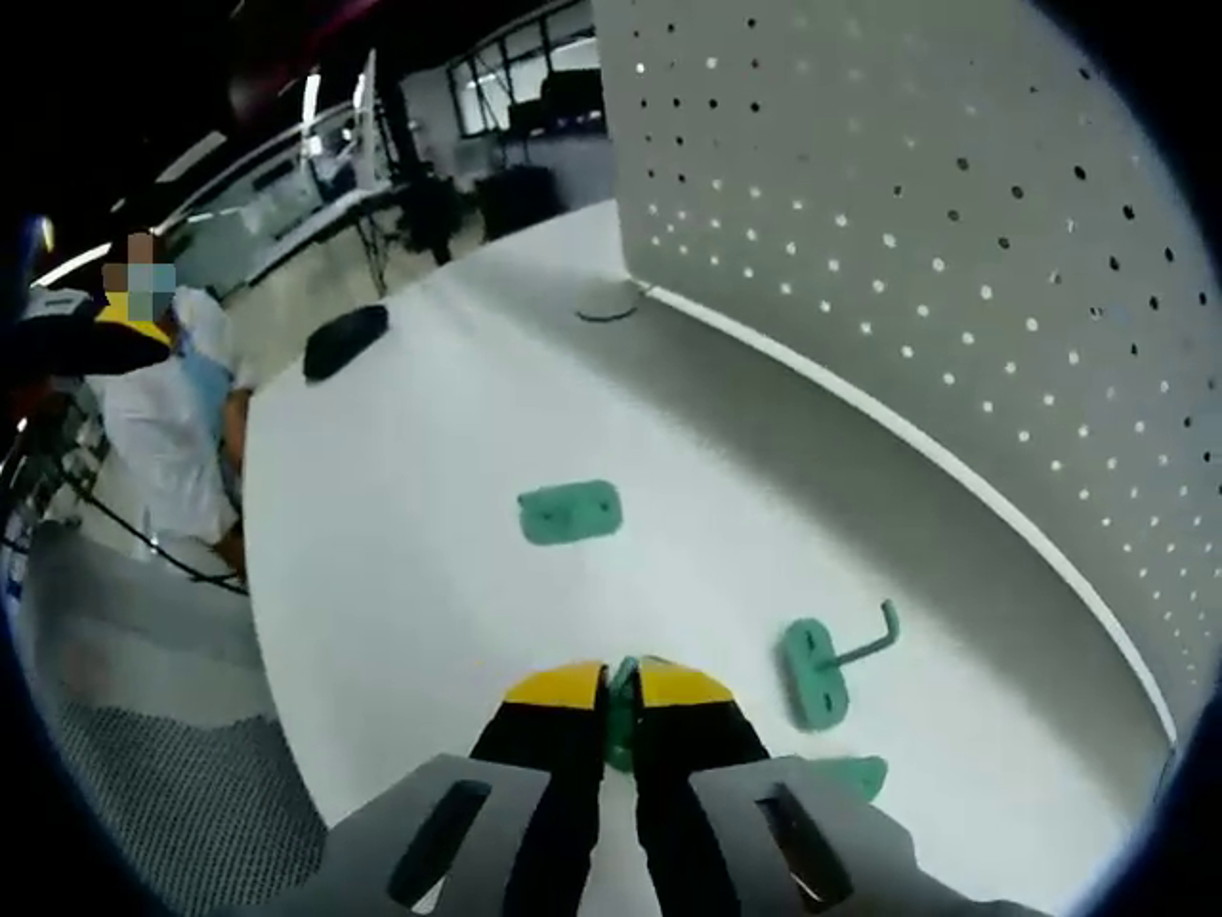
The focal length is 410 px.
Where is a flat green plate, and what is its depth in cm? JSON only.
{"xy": [569, 512], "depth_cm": 17.3}
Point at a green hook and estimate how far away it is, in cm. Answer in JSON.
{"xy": [825, 665], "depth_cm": 12.3}
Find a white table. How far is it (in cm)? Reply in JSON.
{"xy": [401, 574], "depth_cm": 17.2}
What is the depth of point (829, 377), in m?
0.22
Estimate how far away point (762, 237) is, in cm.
18.7
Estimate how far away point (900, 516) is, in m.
0.16
